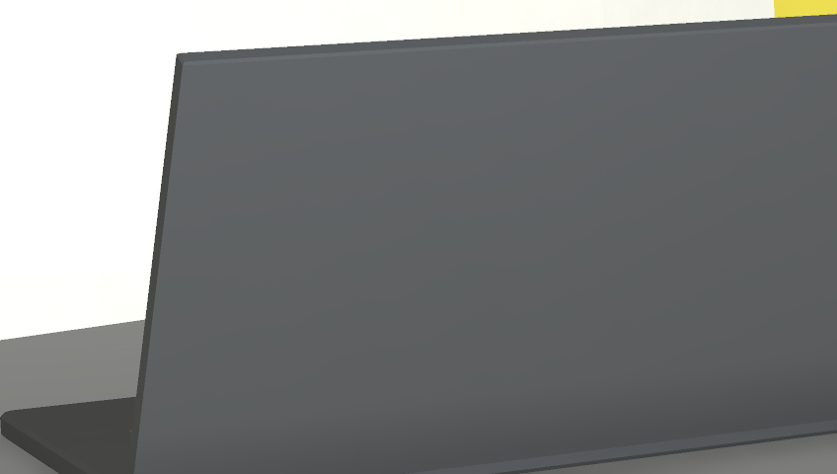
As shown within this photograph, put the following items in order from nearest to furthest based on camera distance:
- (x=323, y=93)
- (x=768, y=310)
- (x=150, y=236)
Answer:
(x=323, y=93) → (x=768, y=310) → (x=150, y=236)

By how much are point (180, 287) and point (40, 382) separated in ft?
1.47

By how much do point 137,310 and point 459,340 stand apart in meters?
2.73

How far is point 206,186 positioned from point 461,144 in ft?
0.34

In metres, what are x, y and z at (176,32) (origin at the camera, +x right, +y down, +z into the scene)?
(-0.350, -0.296, 3.810)

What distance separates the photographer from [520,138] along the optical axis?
1026mm

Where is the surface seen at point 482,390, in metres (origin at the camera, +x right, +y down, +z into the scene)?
(0.026, 0.064, 1.099)

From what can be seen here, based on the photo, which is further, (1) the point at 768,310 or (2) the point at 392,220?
(1) the point at 768,310

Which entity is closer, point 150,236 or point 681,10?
point 150,236

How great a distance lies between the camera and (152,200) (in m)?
3.79

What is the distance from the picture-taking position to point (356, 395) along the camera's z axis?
42.33 inches

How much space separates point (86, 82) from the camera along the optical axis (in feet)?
12.07

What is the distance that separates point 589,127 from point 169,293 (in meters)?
0.18

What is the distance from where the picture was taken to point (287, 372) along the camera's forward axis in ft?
3.46

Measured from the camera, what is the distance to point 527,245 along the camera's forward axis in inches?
41.75

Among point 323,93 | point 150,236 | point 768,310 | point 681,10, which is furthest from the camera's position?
point 681,10

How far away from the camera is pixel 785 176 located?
42.88 inches

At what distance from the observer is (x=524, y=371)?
3.614 ft

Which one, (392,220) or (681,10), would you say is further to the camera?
(681,10)

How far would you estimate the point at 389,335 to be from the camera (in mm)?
1062

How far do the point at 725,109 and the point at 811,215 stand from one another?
79mm

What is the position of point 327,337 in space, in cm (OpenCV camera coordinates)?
(-3.6, 4.0, 105.1)

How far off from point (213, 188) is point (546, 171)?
13.8cm
